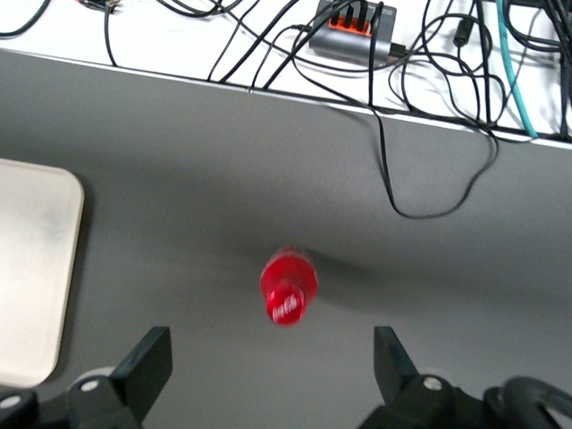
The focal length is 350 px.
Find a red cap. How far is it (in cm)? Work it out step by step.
Position in the image: (284, 299)
Endpoints: (286, 281), (286, 324)
Size in pixels = 324 - 281 = 43 px
True size ≈ 2.8 cm
Distance from the camera = focal length * true size / size in pixels = 350 * 2.8 / 43 = 22.8 cm
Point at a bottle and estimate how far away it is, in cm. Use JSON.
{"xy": [289, 281], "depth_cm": 24.6}
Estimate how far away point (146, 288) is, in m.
0.419
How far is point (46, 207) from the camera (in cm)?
42.2
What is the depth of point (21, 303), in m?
0.422
